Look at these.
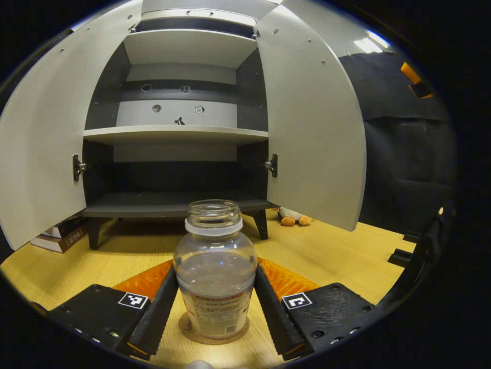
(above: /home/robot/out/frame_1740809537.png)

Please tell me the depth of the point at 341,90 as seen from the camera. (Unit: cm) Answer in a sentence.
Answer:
Relative to the camera, the point at 341,90 sits at a depth of 18.6 cm.
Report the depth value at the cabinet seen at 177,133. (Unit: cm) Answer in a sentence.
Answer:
Looking through the camera, the cabinet seen at 177,133 is about 31.6 cm away.
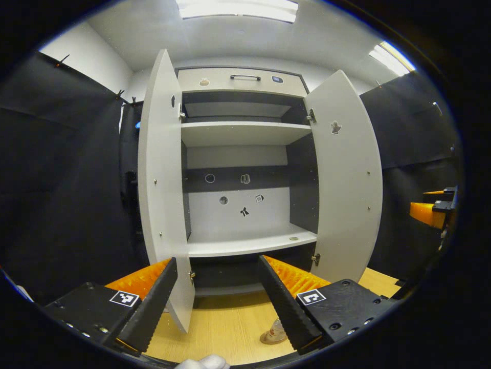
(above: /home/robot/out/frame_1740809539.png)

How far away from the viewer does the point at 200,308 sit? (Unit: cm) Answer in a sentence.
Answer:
The photo places the point at 200,308 at a depth of 45.3 cm.
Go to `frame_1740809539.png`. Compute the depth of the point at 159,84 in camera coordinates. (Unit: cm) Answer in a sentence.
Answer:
The z-distance from the camera to the point at 159,84 is 21.5 cm.
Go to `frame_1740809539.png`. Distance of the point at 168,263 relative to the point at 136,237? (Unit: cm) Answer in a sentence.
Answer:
The point at 168,263 lies at a distance from the point at 136,237 of about 109.1 cm.
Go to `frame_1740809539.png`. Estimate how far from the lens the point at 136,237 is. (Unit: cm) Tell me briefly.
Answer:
The point at 136,237 is at a depth of 91.6 cm.
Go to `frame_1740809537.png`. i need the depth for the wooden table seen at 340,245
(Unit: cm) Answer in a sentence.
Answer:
In camera coordinates, the wooden table seen at 340,245 has a depth of 37.3 cm.
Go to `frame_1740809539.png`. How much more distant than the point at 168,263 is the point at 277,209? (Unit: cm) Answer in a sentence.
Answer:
Subtracting the depth of the point at 168,263 from that of the point at 277,209 gives 61.9 cm.
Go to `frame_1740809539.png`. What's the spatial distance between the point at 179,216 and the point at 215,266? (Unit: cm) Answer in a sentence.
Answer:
A string stretched from the point at 179,216 to the point at 215,266 would measure 42.6 cm.
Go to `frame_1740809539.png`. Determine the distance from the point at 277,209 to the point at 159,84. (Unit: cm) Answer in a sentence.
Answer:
As the crow flies, the point at 277,209 to the point at 159,84 is 69.7 cm.
